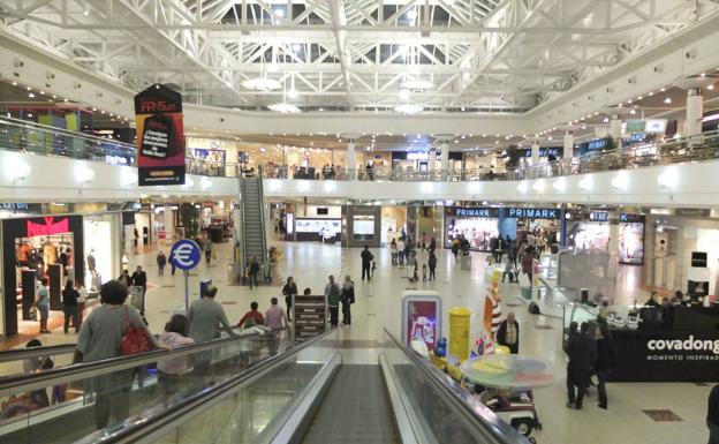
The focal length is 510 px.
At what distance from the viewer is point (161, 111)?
36.9 feet

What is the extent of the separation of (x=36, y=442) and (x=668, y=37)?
1787 centimetres

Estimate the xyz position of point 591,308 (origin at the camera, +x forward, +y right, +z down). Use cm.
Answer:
(1108, 508, 189)

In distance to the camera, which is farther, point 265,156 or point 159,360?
point 265,156

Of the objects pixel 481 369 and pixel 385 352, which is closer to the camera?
pixel 481 369

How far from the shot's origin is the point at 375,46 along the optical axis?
88.4 feet

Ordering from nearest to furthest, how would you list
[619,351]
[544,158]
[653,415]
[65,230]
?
[653,415] → [619,351] → [65,230] → [544,158]

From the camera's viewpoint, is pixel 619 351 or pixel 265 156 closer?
pixel 619 351

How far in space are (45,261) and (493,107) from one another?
28.1 meters

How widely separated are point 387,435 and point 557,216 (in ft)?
79.6

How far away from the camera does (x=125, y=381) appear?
13.5ft

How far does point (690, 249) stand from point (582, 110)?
7925 mm

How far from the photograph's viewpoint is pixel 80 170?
13117mm

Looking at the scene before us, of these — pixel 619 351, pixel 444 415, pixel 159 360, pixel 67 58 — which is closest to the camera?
pixel 444 415

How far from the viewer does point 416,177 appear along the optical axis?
29453 mm

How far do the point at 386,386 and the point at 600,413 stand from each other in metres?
3.69

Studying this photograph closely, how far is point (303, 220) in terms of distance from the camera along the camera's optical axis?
38438 mm

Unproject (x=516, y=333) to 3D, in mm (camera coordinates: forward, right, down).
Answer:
(9930, 3084, 2191)

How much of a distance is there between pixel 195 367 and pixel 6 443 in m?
2.45

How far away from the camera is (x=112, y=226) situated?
18453 mm

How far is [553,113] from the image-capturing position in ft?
89.7

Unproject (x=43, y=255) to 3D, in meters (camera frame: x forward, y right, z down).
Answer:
(14.65, -9.15, 0.97)

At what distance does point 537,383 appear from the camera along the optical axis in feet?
19.3
